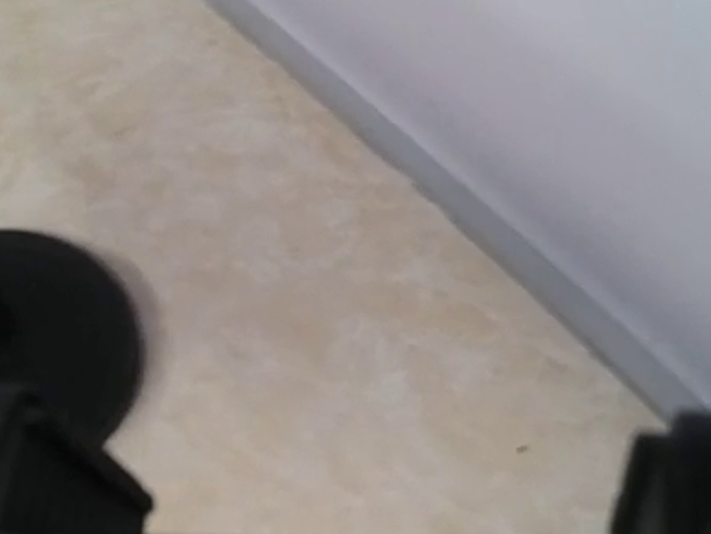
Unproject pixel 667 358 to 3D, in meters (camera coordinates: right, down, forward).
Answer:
(0.136, 0.039, 0.400)

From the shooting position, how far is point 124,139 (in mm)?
425

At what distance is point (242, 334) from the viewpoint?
1.195 ft

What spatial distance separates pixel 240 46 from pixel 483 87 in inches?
5.31

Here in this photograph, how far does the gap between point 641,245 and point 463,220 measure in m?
0.08

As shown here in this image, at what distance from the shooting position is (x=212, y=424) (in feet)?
1.10

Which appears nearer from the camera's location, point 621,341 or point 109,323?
point 109,323

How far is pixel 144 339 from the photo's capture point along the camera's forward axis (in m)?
0.36

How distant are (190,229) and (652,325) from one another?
0.20 m

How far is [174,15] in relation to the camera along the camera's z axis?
48.9 centimetres

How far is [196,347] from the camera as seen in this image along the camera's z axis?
357 mm

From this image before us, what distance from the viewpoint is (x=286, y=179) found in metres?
0.42

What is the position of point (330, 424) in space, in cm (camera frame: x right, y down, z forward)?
(-0.9, 5.8, 34.3)

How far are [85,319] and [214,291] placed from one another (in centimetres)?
5.7

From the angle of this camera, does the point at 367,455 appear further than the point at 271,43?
No

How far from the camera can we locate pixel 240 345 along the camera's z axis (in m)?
0.36

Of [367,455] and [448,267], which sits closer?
[367,455]

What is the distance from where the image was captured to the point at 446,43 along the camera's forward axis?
426 mm

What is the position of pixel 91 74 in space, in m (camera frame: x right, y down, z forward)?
(-0.130, -0.096, 0.452)

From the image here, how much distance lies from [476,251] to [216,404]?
0.14 metres

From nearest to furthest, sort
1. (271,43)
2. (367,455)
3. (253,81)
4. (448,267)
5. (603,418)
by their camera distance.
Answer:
(367,455), (603,418), (448,267), (253,81), (271,43)

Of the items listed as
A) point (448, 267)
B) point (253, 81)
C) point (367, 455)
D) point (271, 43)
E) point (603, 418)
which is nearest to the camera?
point (367, 455)

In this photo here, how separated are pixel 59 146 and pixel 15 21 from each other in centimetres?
10.4
